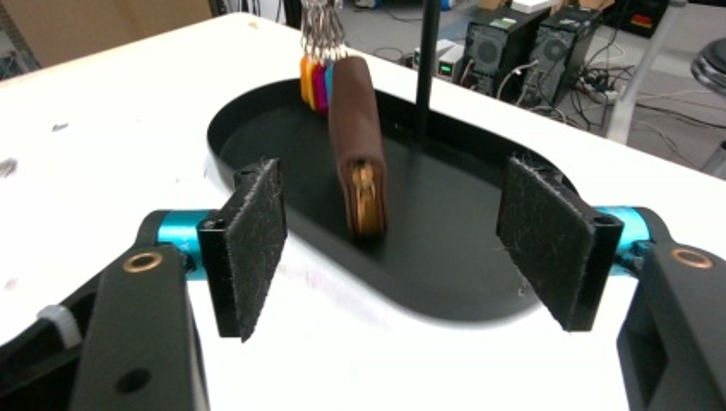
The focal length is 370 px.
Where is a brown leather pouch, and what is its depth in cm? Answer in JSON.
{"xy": [353, 125], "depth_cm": 19.8}
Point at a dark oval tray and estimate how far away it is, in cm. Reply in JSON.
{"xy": [439, 268], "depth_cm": 23.1}
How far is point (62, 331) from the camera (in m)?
0.06
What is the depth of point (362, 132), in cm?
19.4
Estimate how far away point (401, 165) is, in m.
0.31
